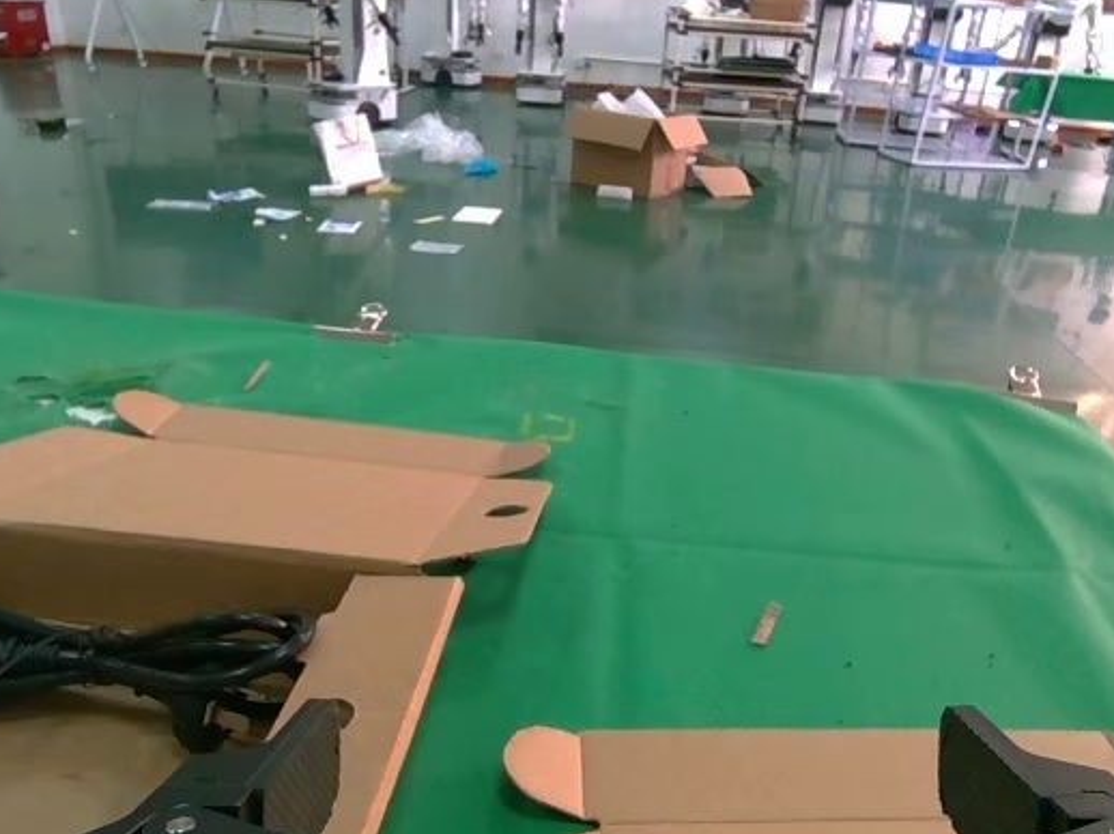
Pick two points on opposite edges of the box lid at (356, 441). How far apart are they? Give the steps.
Real span ≈ 29.5 cm
Opposite edges: (118, 411), (538, 464)
Span in pixels = √((538 − 118)² + (464 − 411)²) = 423 px
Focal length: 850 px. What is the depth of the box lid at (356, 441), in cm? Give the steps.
Depth = focal length × real span / span in pixels = 850 × 29.5 / 423 = 59.3 cm
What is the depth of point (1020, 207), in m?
4.16
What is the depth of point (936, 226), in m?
3.82
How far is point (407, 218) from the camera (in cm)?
355.2
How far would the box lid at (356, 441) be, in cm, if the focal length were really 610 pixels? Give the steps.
Depth = focal length × real span / span in pixels = 610 × 29.5 / 423 = 42.5 cm
